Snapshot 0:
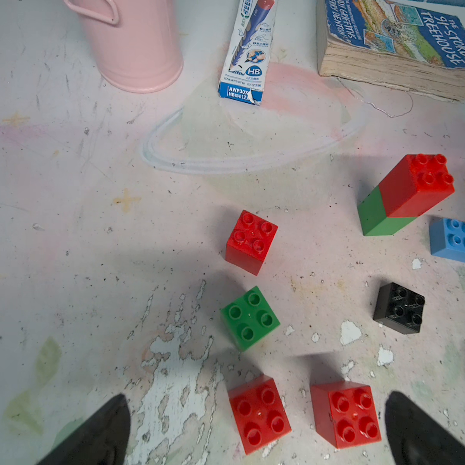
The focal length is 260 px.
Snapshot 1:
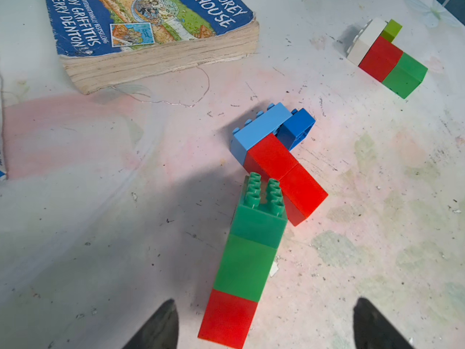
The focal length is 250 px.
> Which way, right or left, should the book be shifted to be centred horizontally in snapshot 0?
Left
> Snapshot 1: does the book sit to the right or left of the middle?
Left
